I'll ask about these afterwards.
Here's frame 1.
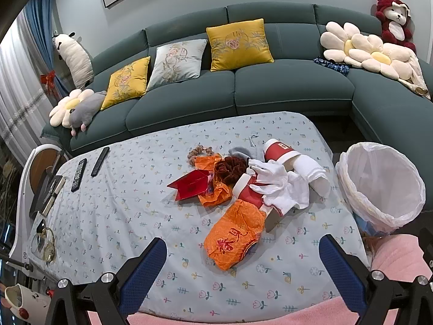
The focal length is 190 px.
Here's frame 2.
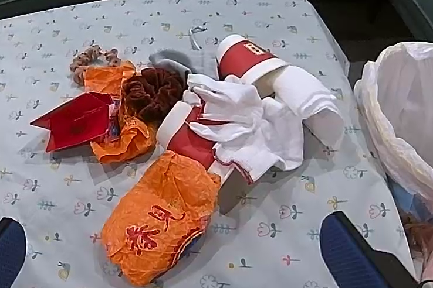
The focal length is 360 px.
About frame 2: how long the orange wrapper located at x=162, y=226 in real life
Around 12.6 cm, longest side.
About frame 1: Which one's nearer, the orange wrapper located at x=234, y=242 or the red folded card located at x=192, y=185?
The orange wrapper is closer.
